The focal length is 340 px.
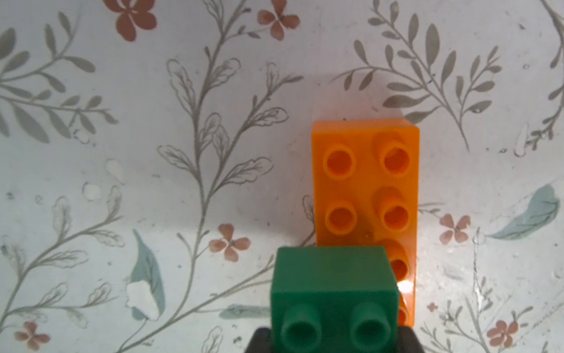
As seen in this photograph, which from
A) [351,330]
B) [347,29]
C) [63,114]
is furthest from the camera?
[63,114]

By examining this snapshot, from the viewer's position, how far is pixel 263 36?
106mm

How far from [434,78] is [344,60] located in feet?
0.098

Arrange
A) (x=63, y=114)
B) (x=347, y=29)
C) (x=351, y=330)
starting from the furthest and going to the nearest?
1. (x=63, y=114)
2. (x=347, y=29)
3. (x=351, y=330)

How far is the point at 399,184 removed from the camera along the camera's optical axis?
95mm

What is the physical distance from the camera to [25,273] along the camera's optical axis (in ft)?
0.475

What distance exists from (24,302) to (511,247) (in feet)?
0.604

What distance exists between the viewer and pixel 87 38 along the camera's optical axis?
0.378 ft

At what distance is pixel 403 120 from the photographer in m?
0.102

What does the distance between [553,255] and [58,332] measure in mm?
191

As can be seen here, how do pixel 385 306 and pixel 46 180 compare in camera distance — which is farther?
pixel 46 180

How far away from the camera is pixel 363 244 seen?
0.101 meters

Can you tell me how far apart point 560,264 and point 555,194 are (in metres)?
0.027

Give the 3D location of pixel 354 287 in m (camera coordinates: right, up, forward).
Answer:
(0.018, -0.025, 0.083)

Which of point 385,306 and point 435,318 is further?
point 435,318

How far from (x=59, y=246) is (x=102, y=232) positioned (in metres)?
0.017

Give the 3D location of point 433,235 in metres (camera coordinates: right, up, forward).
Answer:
(0.055, -0.020, 0.117)

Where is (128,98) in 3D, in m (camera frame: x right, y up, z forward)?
(-0.049, 0.024, 0.119)

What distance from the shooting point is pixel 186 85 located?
0.115 metres

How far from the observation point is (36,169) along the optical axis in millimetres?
131

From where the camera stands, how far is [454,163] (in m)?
0.108

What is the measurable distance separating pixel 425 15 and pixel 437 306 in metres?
0.099

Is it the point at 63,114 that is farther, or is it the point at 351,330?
the point at 63,114
